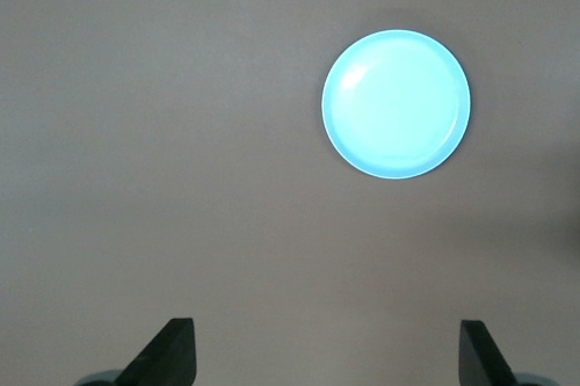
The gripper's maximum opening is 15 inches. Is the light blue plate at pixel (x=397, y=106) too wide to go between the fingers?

nope

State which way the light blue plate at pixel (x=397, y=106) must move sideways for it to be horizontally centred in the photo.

left

